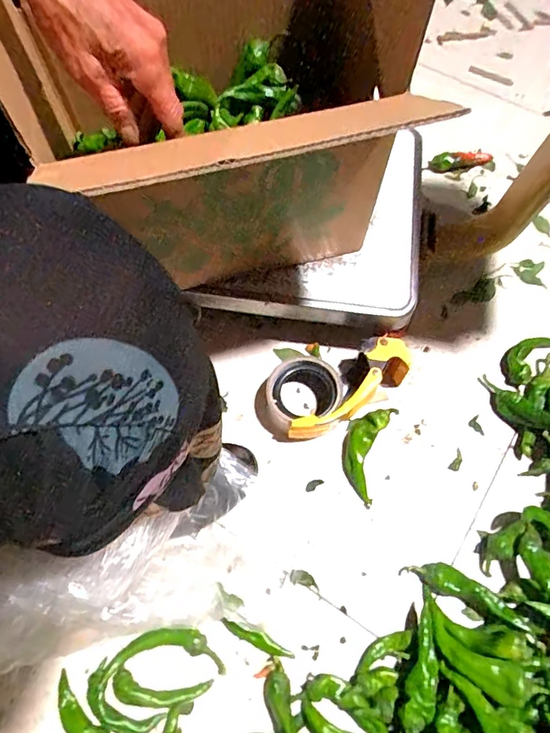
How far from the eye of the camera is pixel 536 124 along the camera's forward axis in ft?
2.961

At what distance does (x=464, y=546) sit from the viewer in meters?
0.546

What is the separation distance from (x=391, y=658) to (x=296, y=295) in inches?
15.57

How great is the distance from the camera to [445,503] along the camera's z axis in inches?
22.21

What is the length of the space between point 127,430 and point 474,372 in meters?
0.557

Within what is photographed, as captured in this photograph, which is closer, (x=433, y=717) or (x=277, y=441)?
(x=433, y=717)

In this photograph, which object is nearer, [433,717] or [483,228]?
[433,717]

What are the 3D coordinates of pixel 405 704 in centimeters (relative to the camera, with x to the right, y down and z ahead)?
(12.0, 31.1, 44.5)

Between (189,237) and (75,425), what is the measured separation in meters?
0.354

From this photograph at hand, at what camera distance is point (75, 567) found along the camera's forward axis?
1.272ft

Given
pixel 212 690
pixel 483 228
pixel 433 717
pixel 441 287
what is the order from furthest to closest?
pixel 441 287 > pixel 483 228 > pixel 212 690 > pixel 433 717

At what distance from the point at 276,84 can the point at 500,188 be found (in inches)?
17.74

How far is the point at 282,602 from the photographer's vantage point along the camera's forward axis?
1.690ft

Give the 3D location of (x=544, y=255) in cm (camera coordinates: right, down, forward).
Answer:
(39.0, -16.0, 70.0)

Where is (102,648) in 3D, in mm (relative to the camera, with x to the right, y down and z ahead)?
(-177, 289, 497)

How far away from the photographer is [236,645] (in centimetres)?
50.4

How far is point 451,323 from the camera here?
2.219ft

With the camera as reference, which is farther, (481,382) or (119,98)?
(481,382)

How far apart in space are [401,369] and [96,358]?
1.591 ft

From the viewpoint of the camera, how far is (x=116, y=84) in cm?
34.2

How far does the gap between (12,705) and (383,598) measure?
1.297 ft

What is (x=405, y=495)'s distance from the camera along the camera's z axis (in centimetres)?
56.7

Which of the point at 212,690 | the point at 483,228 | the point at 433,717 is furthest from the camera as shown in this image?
the point at 483,228
